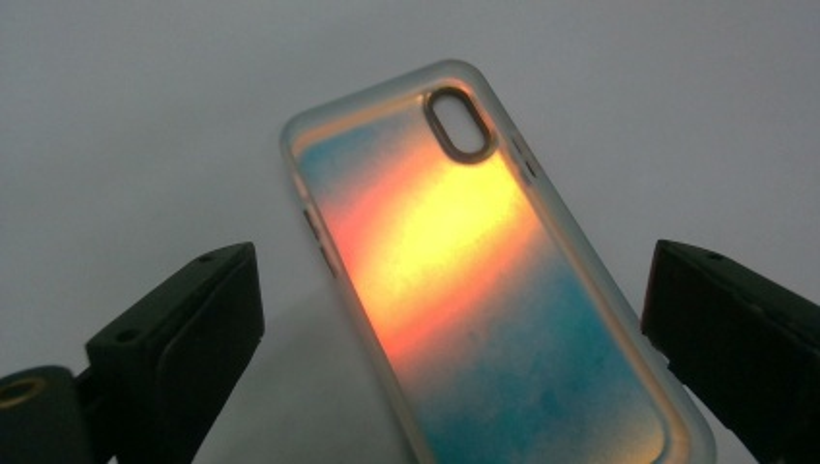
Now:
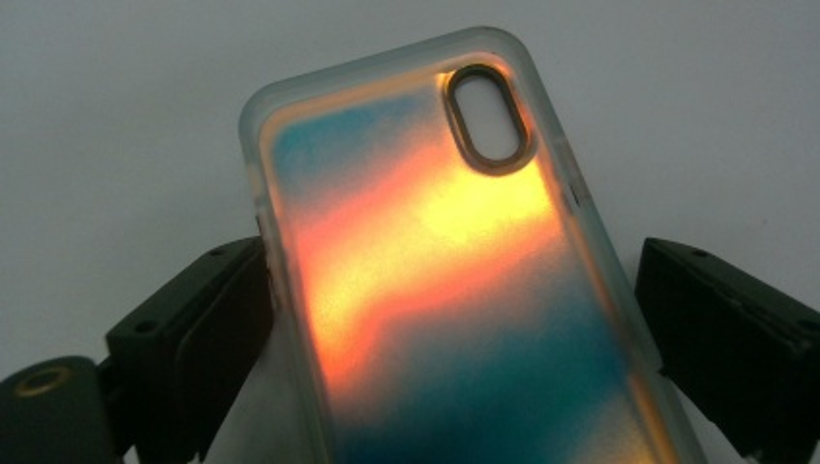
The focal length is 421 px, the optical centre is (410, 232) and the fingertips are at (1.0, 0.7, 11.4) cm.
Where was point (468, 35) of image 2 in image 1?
[438, 67]
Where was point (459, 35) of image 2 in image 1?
[432, 68]
